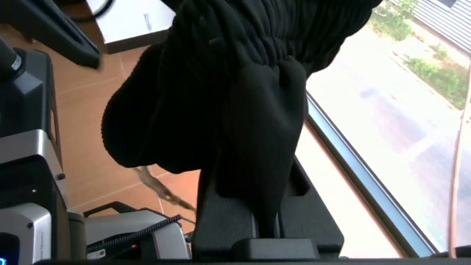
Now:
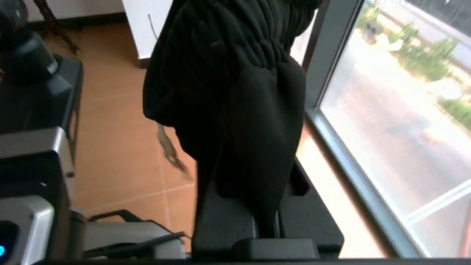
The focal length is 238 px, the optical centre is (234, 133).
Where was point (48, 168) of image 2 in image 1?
[36, 173]
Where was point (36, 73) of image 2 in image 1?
[2, 72]
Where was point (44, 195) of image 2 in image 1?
[37, 201]
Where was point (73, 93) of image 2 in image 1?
[45, 89]
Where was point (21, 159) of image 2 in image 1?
[4, 167]
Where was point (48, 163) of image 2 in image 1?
[35, 168]
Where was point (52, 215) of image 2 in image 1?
[50, 220]
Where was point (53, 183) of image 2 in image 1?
[44, 188]
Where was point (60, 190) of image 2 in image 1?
[53, 194]
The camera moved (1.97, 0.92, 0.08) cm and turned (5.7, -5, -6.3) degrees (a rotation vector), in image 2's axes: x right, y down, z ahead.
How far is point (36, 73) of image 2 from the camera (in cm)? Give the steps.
In image 1: (2, 72)
Lens distortion: too large to triangulate
Depth ≈ 41.4 cm
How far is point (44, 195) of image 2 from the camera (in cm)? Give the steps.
In image 1: (37, 201)
Lens distortion: small
With the camera's turn undone = (37, 201) rotated by (-5.7, 5, 6.3) degrees = (58, 201)
Shift in x = 58 − 44 = 14 px
Pixels from centre = 58 − 234 = -176 px
Depth = (focal length × move right − pixels from centre × move ahead) / shift = (238 × 1.97 − (-176) × 0.08) / 14 = (468.86 − (-14.08)) / 14 = 482.94 / 14 = 34.5 cm
